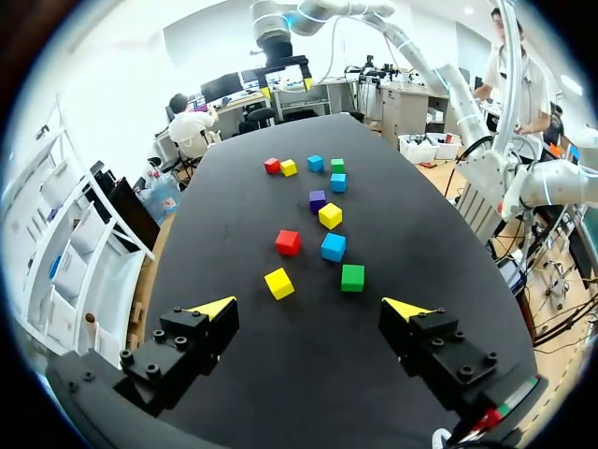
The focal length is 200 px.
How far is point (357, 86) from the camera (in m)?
2.176
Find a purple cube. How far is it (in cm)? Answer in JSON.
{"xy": [319, 195], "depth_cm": 38.0}
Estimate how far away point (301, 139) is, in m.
0.657
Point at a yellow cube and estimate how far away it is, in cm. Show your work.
Location: (281, 287)
Edge pixels: (272, 271), (286, 296)
Span in pixels = sqrt((286 - 272)^2 + (296 - 271)^2) = 29 px
Actual span: about 4.1 cm
Depth = focal length * actual span / span in pixels = 200 * 4.1 / 29 = 28.3 cm
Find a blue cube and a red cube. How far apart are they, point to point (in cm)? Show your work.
Blue cube: at (334, 243), depth: about 29.9 cm
Red cube: at (287, 240), depth: about 31.6 cm
Difference in the image plane: about 7.5 cm
Depth difference = 31.6 - 29.9 = 1.7 cm
Straight-line distance = sqrt(difference in the image plane^2 + depth difference^2) = sqrt(7.5^2 + 1.7^2) = 7.7 cm
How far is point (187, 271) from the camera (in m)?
0.332
